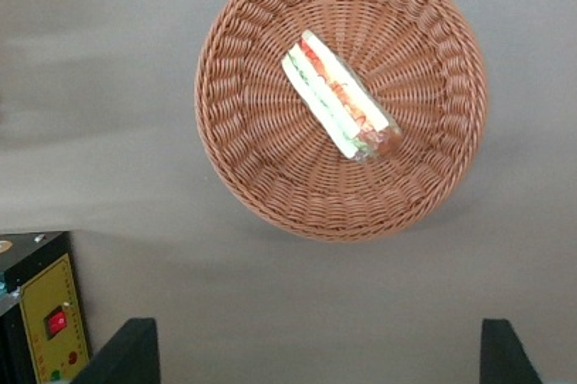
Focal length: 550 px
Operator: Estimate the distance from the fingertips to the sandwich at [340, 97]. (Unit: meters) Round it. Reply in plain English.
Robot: The gap is 0.36 meters.
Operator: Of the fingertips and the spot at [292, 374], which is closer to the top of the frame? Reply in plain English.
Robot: The fingertips are nearer the top of the frame than the spot at [292, 374].
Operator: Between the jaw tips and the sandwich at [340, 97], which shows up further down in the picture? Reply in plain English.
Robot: In the picture, the jaw tips appear further down.
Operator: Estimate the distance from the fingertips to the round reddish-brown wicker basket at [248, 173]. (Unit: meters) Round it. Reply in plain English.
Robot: The gap is 0.44 meters.
